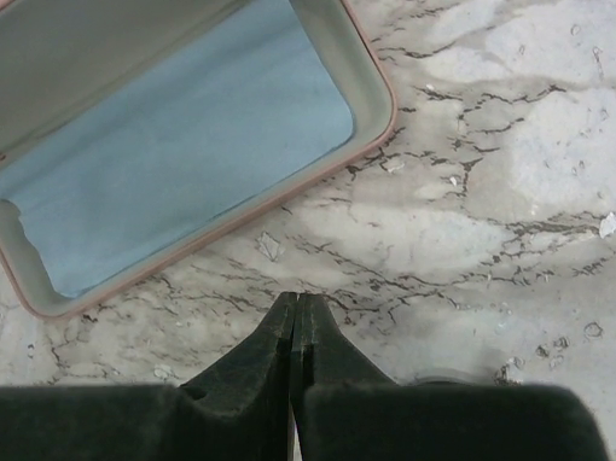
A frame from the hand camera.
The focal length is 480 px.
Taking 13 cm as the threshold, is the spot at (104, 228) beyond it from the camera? Yes.
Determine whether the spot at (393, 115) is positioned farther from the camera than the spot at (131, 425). Yes.
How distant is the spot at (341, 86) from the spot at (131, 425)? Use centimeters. 16.1 cm.
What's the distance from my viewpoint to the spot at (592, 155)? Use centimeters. 16.3 cm.
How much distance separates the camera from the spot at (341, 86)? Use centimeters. 17.7 cm.
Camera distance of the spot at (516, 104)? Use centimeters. 16.8 cm.
